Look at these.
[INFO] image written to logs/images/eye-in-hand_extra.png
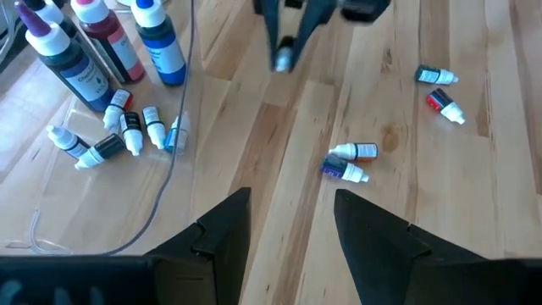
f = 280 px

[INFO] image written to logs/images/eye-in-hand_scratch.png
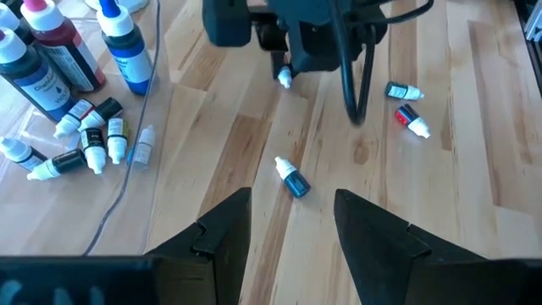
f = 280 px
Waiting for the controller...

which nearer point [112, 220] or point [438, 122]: point [112, 220]
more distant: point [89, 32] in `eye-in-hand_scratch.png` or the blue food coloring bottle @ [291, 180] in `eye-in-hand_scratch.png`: point [89, 32] in `eye-in-hand_scratch.png`
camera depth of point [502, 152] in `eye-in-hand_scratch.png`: 34.3 cm
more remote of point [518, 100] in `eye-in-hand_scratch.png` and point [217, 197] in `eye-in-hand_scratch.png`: point [518, 100] in `eye-in-hand_scratch.png`
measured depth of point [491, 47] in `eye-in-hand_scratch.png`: 44.0 cm
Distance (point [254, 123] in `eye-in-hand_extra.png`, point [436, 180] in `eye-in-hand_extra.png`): 21.0 cm
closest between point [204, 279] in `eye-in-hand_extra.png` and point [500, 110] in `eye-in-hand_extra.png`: point [204, 279] in `eye-in-hand_extra.png`
